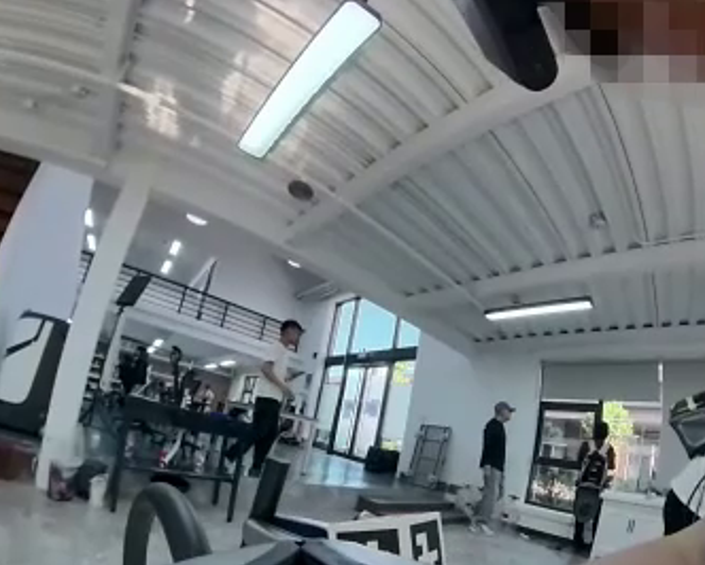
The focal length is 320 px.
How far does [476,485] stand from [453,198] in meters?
4.135

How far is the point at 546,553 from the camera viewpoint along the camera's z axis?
8.840 feet

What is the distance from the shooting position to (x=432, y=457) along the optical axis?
473.8 centimetres

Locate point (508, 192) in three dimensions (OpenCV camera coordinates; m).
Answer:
(1.223, -0.750, 2.572)

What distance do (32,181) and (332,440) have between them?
17.176 feet

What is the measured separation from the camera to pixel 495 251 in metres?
3.271

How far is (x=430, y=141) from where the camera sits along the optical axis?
7.009ft

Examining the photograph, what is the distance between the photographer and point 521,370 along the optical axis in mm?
4684

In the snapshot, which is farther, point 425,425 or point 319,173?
point 425,425

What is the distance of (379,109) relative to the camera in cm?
216.4

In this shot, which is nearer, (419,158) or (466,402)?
(419,158)

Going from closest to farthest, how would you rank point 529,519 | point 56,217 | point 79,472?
point 79,472 → point 56,217 → point 529,519

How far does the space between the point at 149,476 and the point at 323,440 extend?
338.6cm

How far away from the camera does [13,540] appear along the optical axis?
2.236ft

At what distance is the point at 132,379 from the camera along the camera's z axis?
3356 millimetres

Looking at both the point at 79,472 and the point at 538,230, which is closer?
the point at 79,472

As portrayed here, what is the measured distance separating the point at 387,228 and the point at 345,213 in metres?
0.542

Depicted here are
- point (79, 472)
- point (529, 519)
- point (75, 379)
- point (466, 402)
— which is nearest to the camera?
point (79, 472)

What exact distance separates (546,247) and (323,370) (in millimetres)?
3833

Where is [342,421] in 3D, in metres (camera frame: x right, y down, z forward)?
(-0.113, 2.276, 4.954)

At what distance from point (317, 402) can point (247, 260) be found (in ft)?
9.187

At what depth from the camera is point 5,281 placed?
6.039ft

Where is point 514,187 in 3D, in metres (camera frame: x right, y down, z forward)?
(1.253, -0.775, 2.523)
